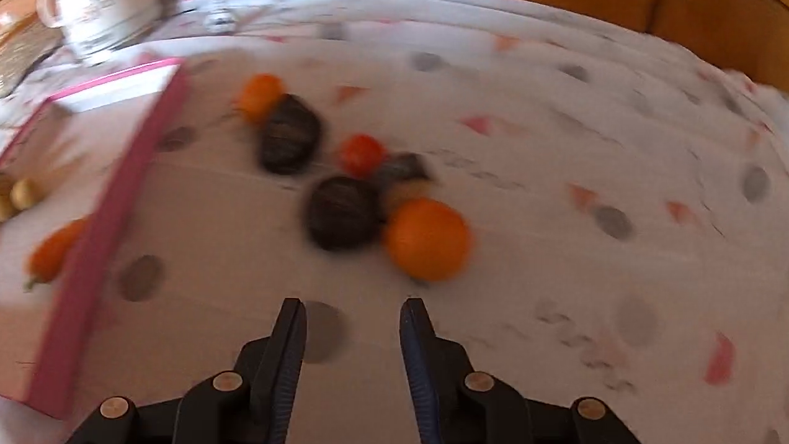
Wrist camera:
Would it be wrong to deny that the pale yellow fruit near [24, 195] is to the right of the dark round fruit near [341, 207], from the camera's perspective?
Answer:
No.
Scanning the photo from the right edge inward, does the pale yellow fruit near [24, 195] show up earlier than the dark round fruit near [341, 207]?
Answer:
No.
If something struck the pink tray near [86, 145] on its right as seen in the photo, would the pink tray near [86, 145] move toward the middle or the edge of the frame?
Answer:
The edge.
